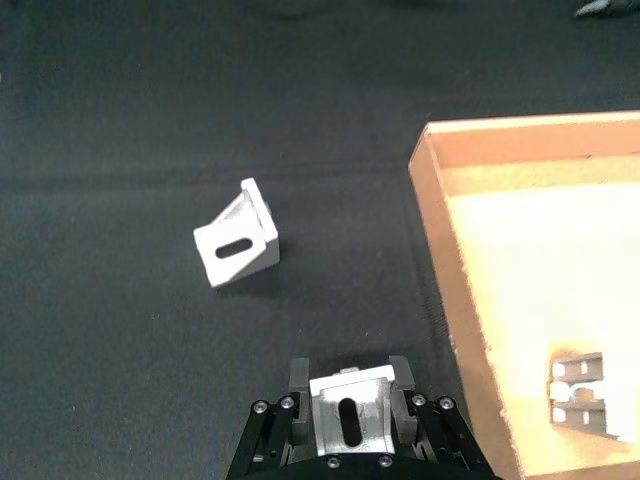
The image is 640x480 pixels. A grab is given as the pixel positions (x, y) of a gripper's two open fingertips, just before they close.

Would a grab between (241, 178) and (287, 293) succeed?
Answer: Yes

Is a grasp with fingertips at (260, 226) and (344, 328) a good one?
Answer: No

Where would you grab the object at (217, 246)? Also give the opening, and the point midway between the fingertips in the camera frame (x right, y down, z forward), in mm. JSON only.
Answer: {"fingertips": [[206, 195], [281, 294]], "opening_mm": 73, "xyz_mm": [-42, 1, 217]}

